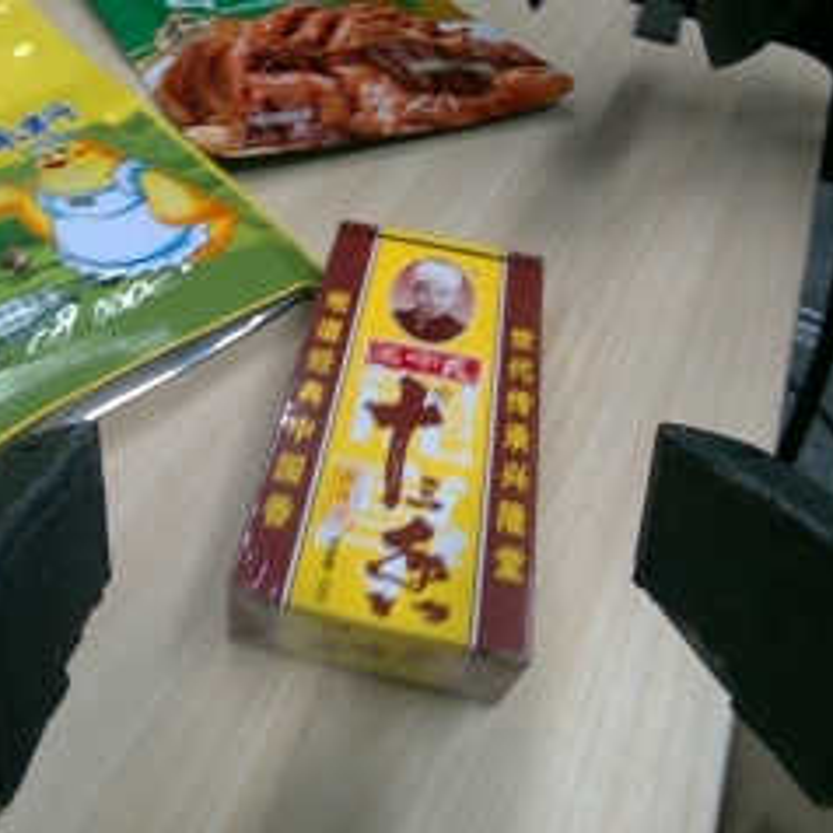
With the gripper opened to 4 in, will the red-and-yellow snack box fit between the fingers? Return JSON.
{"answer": true}

Let me know the depth of the red-and-yellow snack box. In inches, please. Return JSON.
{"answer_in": 5.8}

